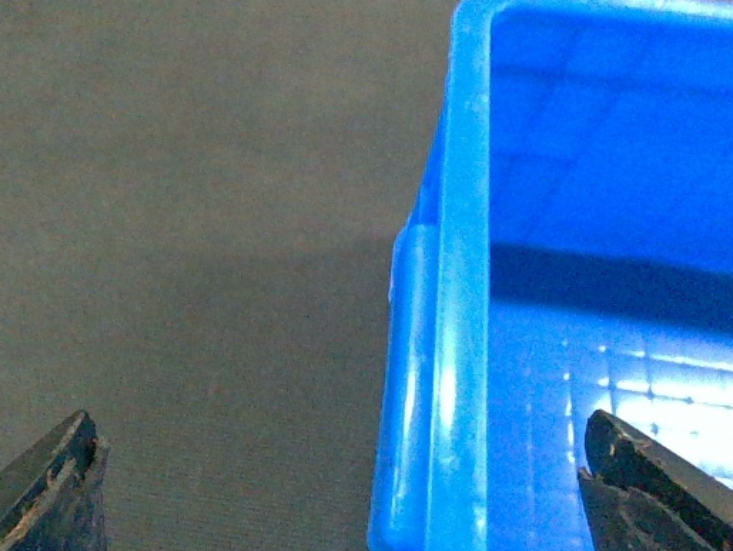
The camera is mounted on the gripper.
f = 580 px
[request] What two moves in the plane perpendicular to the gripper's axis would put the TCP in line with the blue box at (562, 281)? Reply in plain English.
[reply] It's 6.1 inches right and 3.6 inches down in the gripper's frame.
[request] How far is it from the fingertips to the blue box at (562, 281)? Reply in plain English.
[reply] It measures 11.4 inches.
